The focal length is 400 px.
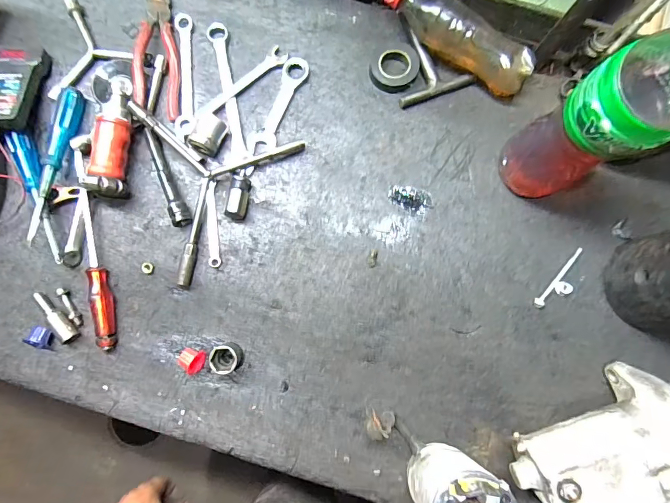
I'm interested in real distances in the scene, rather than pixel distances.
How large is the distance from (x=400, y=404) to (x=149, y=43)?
0.546 metres

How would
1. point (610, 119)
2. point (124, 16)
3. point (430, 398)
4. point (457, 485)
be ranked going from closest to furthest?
point (610, 119) → point (457, 485) → point (430, 398) → point (124, 16)

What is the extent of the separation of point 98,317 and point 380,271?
0.334 meters

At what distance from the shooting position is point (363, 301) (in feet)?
1.570

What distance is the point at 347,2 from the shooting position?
20.85 inches

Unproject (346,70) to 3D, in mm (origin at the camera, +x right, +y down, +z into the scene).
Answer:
(14, -230, 517)

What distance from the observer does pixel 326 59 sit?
51.9cm

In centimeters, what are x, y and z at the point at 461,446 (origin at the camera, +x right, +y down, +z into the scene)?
(14.5, 22.5, 46.3)

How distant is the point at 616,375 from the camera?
1.477 feet

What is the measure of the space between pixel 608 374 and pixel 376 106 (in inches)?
16.27

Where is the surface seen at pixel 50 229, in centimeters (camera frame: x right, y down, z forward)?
(-33.2, -2.5, 45.5)

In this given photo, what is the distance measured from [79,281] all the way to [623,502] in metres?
0.624

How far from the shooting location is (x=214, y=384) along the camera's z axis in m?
0.471

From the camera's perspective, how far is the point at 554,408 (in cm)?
46.9

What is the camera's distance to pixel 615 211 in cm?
50.5

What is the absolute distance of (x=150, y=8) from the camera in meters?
0.500

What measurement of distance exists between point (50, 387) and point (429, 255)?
0.471 meters

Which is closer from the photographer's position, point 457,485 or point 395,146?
point 457,485

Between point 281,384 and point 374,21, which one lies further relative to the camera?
point 374,21

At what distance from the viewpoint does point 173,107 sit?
494 mm

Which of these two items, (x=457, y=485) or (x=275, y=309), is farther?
(x=275, y=309)

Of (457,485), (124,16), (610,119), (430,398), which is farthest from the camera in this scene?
(124,16)

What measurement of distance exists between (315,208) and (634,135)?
309mm
